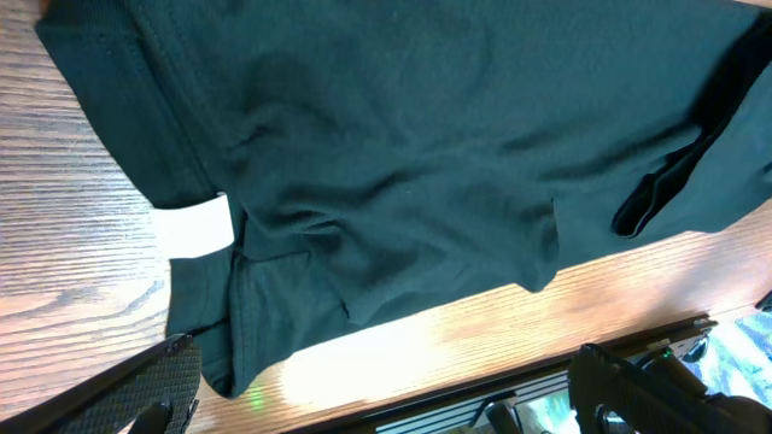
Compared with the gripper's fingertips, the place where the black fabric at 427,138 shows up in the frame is higher.
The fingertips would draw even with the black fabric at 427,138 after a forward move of 13.1 centimetres.
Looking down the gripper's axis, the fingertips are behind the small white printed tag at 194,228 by 9.4 centimetres.
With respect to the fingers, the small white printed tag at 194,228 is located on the left.
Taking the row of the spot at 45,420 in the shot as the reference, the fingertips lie above it.
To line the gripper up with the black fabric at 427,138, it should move 2.2 centimetres right and 2.0 centimetres up.
